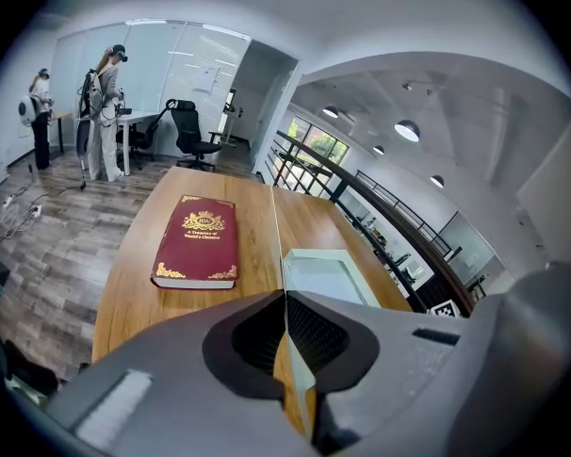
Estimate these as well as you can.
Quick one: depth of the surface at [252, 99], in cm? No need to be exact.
368 centimeters

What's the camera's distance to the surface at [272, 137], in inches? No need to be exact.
94 inches

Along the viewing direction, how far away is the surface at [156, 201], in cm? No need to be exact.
36 centimeters

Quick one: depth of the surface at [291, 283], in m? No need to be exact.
0.36 meters

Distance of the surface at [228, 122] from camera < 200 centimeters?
no

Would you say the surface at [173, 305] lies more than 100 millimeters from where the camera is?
yes

